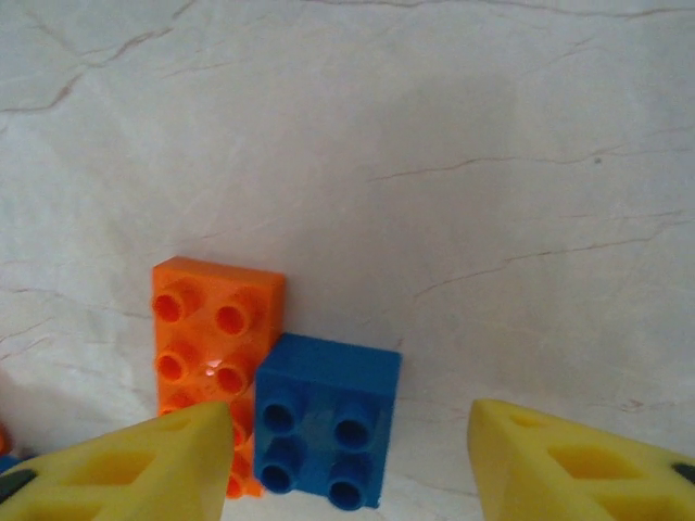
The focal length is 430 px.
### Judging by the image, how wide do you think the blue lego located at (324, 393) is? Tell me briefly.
Looks like 1.2 in.

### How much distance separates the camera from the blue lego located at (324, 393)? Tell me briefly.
That's 3.7 in.

